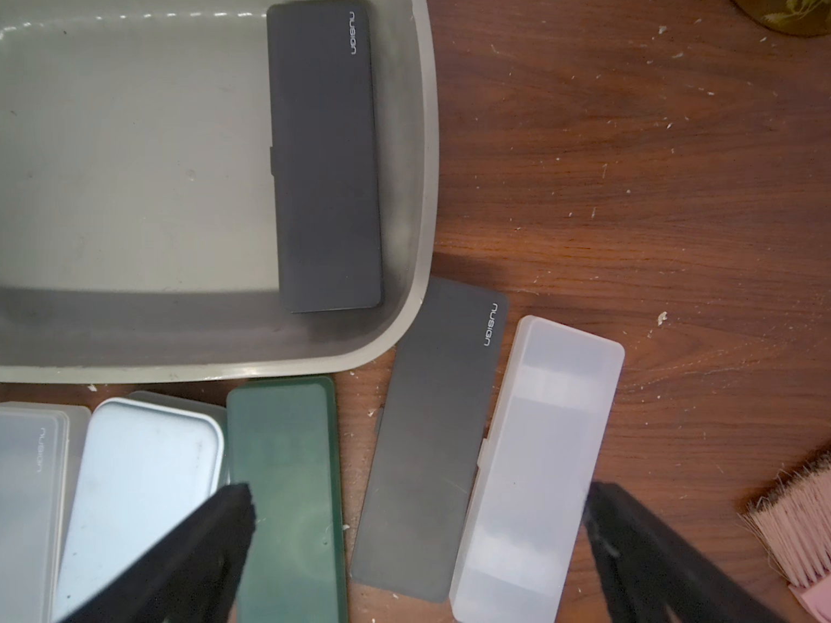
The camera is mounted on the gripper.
Using the gripper's own axes, the move from the fingertips to the pink brush is 0.302 m right, 0.161 m down and 0.105 m forward.
To bring the tool in line with the teal case at <281, 427>, nudge it left.
The horizontal offset in the image from the tool tip to the dark grey case at <444, 370> is 0.028 m right.
